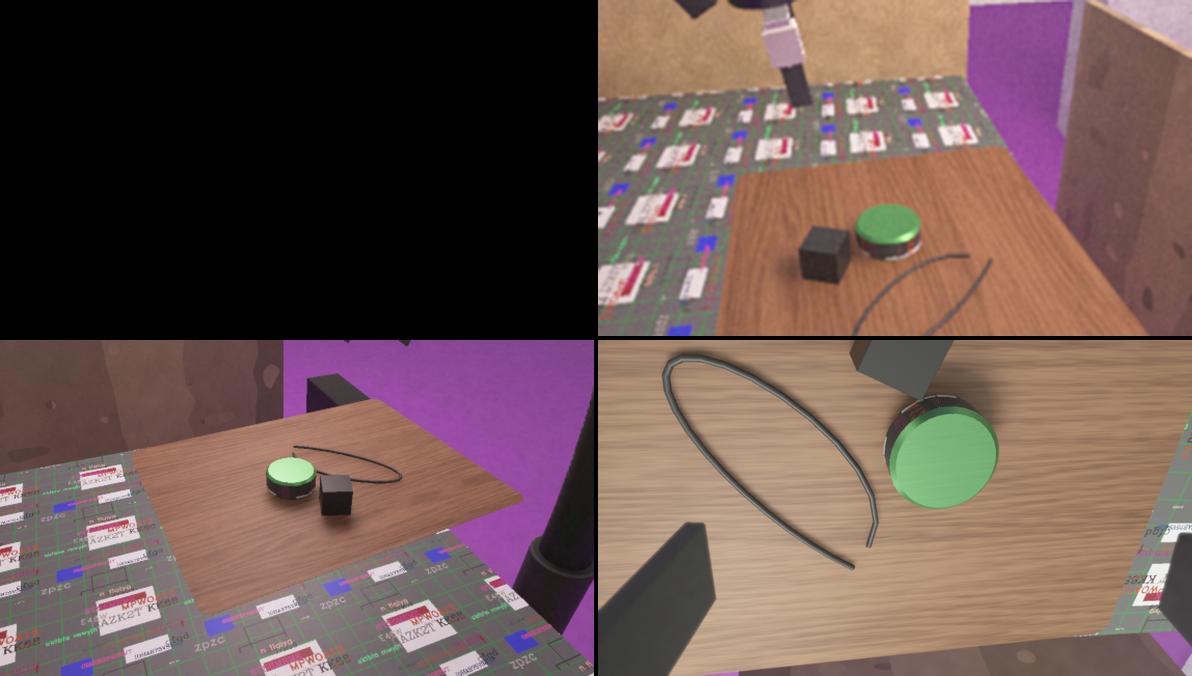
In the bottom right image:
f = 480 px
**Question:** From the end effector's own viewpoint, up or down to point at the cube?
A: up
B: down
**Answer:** A

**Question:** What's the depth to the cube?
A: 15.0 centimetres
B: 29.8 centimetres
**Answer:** B

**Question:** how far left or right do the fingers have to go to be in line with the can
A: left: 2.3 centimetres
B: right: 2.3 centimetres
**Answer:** B

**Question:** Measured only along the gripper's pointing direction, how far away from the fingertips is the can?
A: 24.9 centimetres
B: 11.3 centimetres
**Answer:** A

